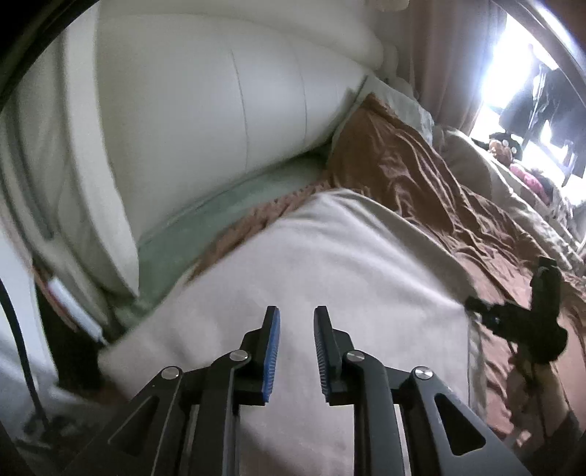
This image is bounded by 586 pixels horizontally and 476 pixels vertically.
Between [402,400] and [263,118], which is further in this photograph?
[263,118]

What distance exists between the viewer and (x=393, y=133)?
1.969 feet

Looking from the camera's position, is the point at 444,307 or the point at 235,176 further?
the point at 235,176

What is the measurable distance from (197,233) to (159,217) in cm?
7.3

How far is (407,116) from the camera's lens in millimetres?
717

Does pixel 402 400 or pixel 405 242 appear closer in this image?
pixel 402 400

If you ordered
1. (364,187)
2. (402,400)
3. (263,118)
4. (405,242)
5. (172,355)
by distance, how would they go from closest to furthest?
1. (402,400)
2. (172,355)
3. (405,242)
4. (263,118)
5. (364,187)

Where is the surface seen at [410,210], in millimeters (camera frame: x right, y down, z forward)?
(305, -117, 531)

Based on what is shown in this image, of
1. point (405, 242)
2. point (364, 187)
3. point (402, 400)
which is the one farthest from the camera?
point (364, 187)

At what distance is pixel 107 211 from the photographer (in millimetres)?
190

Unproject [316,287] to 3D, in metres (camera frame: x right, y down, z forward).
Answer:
(0.020, 0.029, 0.202)

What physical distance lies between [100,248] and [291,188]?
0.411 metres

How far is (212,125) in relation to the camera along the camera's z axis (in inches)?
11.82

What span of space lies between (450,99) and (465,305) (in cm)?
146.9

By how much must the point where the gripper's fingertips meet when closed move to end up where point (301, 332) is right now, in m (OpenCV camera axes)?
(0.006, 0.025, 0.035)

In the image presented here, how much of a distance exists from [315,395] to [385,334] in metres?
0.086

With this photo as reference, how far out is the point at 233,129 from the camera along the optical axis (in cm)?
33.9

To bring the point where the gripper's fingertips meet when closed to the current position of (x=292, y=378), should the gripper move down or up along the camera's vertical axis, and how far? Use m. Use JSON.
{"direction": "down", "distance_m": 0.052}

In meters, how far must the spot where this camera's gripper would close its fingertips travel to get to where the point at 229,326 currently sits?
0.064

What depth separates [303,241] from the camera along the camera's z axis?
0.244 meters

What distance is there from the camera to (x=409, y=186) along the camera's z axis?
546 mm

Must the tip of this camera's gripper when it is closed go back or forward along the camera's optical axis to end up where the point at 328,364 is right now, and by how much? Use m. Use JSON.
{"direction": "back", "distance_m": 0.054}

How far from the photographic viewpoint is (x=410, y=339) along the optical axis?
0.182 m

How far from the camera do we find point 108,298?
0.777 feet

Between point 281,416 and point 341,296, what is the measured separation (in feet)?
0.386

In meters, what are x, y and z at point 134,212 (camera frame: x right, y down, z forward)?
(-0.227, -0.061, 0.259)

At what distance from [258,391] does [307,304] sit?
124mm
